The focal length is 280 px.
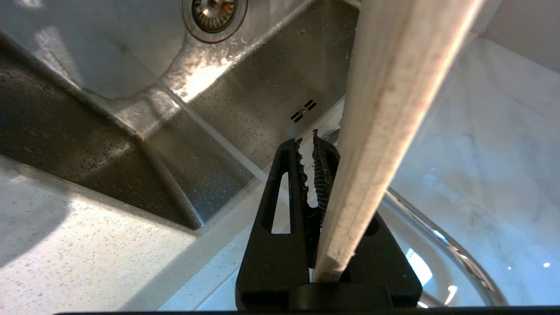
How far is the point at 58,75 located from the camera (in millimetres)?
329

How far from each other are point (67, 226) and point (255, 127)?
0.972 feet

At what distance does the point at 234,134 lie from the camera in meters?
0.467

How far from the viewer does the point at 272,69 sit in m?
0.501

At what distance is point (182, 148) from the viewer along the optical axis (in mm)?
465

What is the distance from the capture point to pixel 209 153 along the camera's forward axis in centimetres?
46.0

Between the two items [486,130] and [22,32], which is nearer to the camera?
[22,32]

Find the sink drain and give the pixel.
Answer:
[214, 10]

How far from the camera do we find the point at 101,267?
29.4 cm

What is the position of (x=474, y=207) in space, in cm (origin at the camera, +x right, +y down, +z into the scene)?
(34.6, 8.5, 49.0)

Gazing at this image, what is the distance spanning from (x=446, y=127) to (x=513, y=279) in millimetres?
280

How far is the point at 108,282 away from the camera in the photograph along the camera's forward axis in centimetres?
32.1

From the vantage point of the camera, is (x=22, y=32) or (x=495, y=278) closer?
(x=22, y=32)

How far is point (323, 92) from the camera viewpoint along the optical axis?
481mm

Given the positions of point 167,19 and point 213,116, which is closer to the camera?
point 167,19

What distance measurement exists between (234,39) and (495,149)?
1.723ft

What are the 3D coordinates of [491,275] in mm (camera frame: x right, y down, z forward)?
(347, 190, 449)

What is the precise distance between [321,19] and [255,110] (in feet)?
0.735
